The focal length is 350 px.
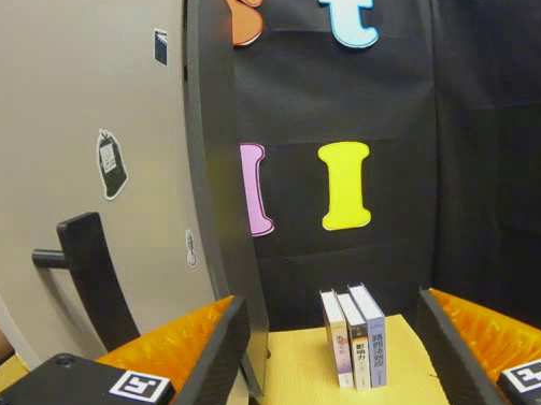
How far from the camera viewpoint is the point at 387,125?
99.4 centimetres

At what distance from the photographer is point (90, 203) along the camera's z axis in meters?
0.193

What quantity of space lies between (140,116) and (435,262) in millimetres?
1124

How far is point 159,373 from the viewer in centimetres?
9.4

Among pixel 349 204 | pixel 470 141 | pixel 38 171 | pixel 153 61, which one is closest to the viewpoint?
pixel 38 171

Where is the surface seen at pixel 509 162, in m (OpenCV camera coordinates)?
(0.593, -0.090, 0.705)

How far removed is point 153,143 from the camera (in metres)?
0.302

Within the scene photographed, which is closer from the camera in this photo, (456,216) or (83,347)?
(83,347)

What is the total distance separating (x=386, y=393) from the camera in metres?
0.607

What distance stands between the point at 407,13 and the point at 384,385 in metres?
1.242

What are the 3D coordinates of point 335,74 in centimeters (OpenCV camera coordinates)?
(19.0, -43.5, 95.3)

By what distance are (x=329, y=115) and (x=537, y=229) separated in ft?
2.248

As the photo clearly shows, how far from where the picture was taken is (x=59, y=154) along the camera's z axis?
162 millimetres

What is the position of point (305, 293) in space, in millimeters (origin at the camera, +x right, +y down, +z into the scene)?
(108, 350, 1112)

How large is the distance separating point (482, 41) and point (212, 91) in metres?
0.765

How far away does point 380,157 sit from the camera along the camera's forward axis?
3.328ft

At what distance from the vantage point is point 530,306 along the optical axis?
0.651m

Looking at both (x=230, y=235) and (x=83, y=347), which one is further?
(x=230, y=235)

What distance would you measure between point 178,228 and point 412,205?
35.18 inches

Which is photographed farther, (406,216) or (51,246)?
(406,216)

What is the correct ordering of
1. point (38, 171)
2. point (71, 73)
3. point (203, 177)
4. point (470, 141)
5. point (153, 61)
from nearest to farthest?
point (38, 171) < point (71, 73) < point (153, 61) < point (203, 177) < point (470, 141)

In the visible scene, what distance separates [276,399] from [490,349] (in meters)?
0.728

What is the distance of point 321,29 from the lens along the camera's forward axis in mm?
921
